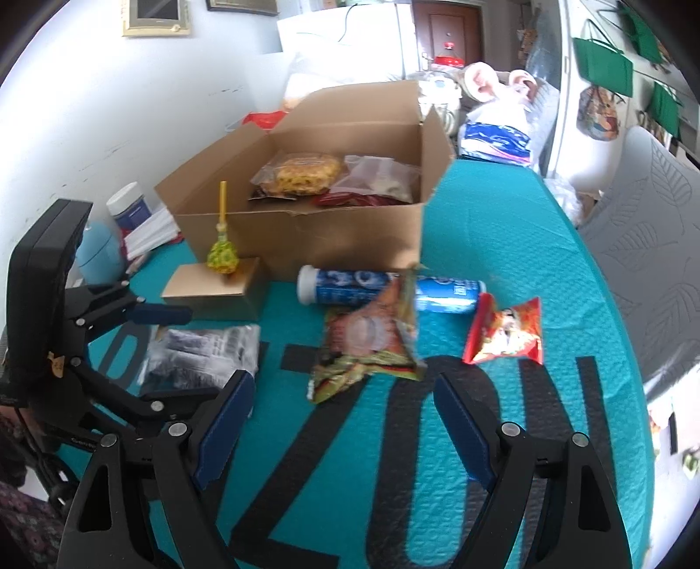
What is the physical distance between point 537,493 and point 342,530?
127 mm

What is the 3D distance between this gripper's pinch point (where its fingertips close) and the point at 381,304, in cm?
4.3

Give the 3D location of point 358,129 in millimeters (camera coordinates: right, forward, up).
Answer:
(21, 324, 237)

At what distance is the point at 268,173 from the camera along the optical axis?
0.322m

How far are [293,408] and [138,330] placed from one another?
213 mm

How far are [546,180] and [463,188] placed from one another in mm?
1674

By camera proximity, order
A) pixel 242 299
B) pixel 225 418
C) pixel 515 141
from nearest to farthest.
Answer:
pixel 225 418 < pixel 242 299 < pixel 515 141

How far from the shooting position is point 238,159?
0.301m

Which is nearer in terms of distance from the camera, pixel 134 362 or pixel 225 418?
pixel 225 418

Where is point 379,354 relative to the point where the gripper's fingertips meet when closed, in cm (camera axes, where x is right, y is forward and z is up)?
(1.6, 0.1, 0.9)

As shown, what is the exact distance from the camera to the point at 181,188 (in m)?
0.229

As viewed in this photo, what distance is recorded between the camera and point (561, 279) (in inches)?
8.26

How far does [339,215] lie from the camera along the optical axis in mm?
174

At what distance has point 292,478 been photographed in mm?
142

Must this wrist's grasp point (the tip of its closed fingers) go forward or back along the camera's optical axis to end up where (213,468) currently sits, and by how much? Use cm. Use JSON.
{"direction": "back", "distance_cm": 6.5}

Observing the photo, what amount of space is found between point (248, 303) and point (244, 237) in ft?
0.184

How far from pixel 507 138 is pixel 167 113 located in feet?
2.434

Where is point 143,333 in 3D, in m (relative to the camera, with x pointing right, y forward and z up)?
(-0.223, 0.238, -0.038)

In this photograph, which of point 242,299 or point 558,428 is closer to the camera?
point 558,428

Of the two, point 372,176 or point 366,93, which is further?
point 366,93

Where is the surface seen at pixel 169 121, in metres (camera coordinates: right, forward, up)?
(-0.422, 0.441, 0.428)

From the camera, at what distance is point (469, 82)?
0.371 m

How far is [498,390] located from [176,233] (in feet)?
1.404

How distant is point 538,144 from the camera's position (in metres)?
0.395

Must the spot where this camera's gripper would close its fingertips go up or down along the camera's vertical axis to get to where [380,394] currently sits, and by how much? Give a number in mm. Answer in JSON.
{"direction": "down", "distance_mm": 28}

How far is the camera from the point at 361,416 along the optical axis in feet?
0.544

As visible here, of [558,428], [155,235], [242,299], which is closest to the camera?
[558,428]
